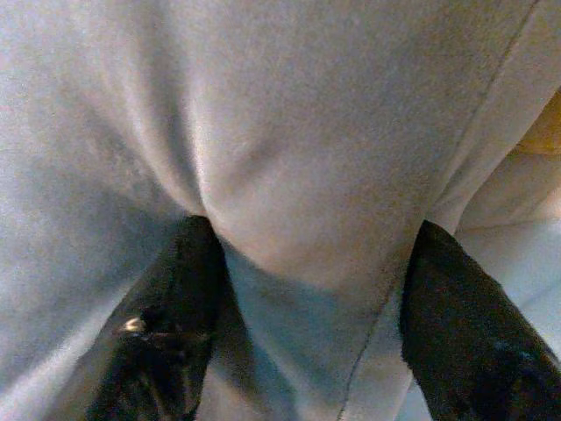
Q: Estimate how far the spot at pixel (464, 293) lies from the spot at pixel (308, 141) in the physical scene. I need it in inches. Just the number.
A: 1.6
Q: Estimate the distance from the camera to the spot at pixel (311, 233). I need it in inches. Just the number.
A: 2.8
Q: What distance separates the spot at pixel (214, 94) from the camera? I need it in inches. Just the number.
A: 2.5
Q: Find the depth of the spot at pixel (299, 284). I need it in inches. Just the number.
A: 3.2
Q: Length of the straight line joining the spot at pixel (299, 284) and the spot at pixel (495, 99)? I need it in inches. Just the number.
A: 2.1
Q: Camera-to-spot at pixel (464, 293) range? I need it in inches. Just the number.
A: 2.6
Q: From the camera, how far is the spot at pixel (414, 310)? I need it in inches. Just the number.
A: 3.1
Q: Please compute the straight-line distance between the spot at pixel (214, 94) and the spot at pixel (414, 310). I need it in inches. Just the number.
A: 2.4
